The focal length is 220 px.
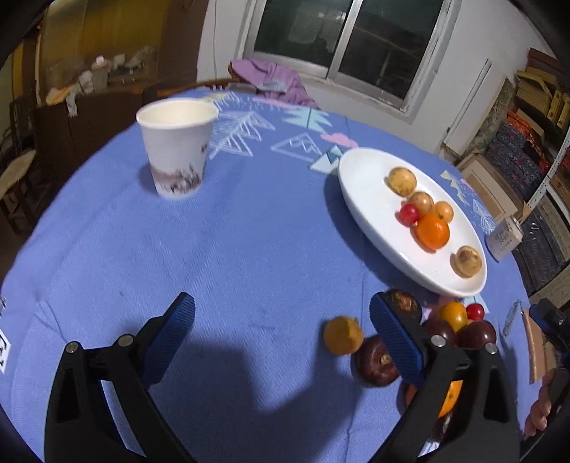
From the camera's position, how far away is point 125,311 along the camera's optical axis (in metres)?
0.12

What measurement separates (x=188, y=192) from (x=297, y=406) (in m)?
0.20

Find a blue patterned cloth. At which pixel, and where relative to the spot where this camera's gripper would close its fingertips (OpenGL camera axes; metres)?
(231,249), offset (-0.041, 0.023, -0.045)

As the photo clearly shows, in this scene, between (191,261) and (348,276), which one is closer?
(191,261)

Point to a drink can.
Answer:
[505, 238]

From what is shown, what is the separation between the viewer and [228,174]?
0.782 ft

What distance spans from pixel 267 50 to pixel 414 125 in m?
1.06

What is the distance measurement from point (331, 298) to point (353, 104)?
52.10 inches

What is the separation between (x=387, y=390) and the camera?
124mm

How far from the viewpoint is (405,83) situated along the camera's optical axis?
3.322 feet

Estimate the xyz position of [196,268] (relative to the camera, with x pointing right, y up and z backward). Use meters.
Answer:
(-0.064, -0.026, -0.156)

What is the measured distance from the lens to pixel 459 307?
147 mm

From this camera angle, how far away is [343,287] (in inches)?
6.98

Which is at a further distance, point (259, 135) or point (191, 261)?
point (259, 135)

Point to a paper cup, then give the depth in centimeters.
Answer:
(176,147), 15.0 centimeters

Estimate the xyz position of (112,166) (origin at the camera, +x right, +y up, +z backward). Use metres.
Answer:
(-0.203, 0.081, -0.196)

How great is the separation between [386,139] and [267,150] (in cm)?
34.4

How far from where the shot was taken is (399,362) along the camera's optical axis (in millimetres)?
71

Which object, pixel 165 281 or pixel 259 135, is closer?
pixel 165 281

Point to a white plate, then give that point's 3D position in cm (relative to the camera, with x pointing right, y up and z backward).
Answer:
[370,199], at (11.3, 4.5, -26.1)

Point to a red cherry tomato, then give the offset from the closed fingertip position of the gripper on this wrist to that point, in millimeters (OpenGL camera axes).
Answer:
(408,213), offset (155, 60, -103)

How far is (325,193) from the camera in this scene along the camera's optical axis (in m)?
0.26
